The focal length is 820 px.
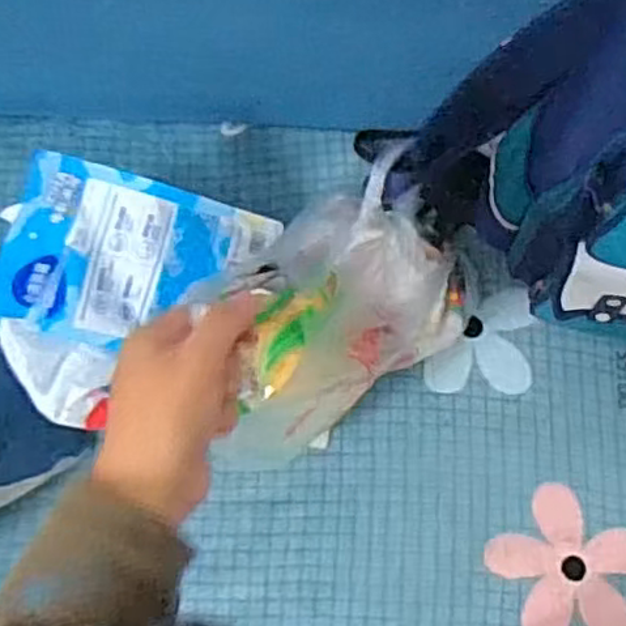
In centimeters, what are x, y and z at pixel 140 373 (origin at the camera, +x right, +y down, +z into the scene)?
(-8.0, 2.6, 40.8)

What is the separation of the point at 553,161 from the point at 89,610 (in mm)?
465

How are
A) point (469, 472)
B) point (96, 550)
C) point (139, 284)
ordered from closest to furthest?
point (96, 550) → point (139, 284) → point (469, 472)

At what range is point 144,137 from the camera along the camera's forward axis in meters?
0.915

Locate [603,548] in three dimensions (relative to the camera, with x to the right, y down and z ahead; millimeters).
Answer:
(287, 229, 820)

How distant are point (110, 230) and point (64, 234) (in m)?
0.042

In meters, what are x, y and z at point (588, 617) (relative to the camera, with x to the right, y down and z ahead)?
(0.268, 0.290, 0.814)

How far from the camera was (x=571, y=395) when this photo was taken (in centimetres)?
84.5

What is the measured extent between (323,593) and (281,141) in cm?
46.6

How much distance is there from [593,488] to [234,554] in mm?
363

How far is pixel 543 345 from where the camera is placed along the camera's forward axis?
0.850 m

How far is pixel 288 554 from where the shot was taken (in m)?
0.855

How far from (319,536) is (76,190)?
1.339 ft

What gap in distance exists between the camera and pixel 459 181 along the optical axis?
0.856 meters

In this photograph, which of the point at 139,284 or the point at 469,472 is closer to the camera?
the point at 139,284

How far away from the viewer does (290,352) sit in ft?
2.562

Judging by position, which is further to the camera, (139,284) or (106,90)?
(106,90)

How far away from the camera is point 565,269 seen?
68.9 centimetres

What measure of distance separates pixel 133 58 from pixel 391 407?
1.494ft

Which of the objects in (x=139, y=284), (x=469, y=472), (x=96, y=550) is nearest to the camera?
(x=96, y=550)

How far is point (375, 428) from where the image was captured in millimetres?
866

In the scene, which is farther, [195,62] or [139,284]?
[195,62]

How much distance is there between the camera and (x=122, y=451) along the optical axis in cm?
38.7
